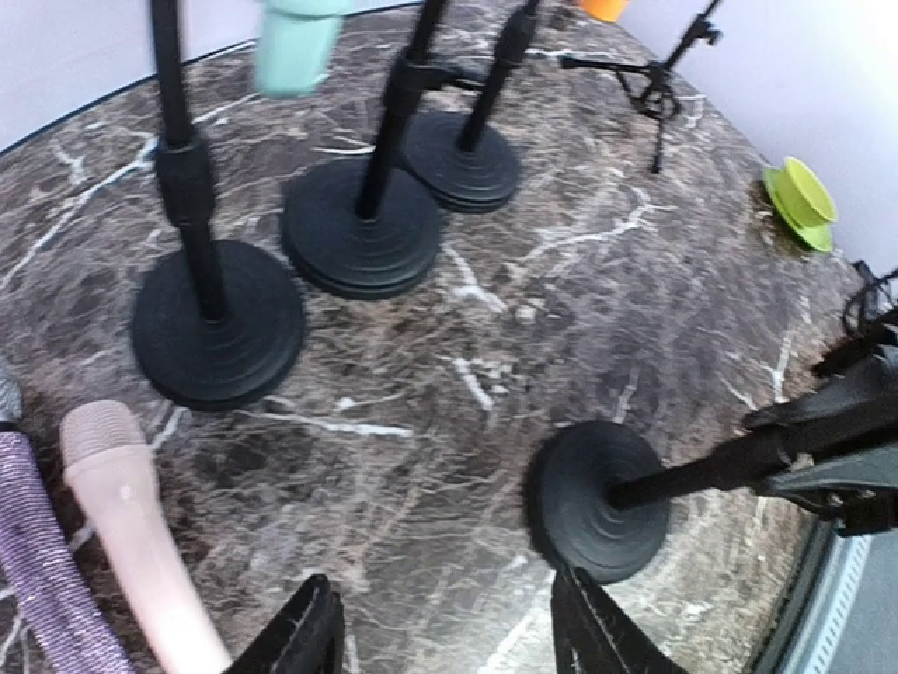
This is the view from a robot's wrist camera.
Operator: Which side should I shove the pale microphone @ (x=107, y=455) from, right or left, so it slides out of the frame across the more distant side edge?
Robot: left
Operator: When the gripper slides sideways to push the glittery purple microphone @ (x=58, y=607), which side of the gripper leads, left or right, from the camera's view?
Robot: left
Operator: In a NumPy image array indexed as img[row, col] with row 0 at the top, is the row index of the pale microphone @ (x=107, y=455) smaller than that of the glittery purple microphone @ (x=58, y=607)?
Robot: yes
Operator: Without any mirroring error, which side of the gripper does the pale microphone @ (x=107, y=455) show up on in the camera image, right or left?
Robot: left
